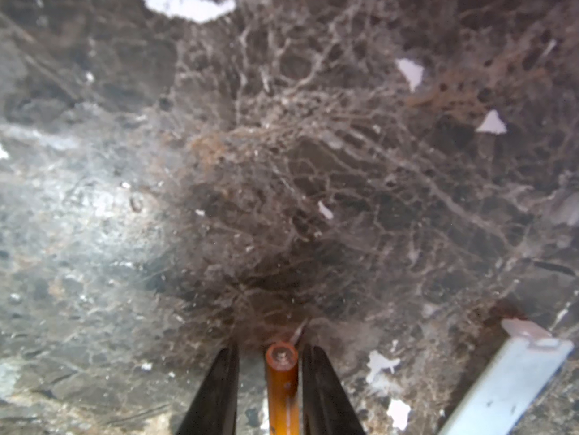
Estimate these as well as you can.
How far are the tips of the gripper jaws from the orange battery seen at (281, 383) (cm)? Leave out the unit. 0.7
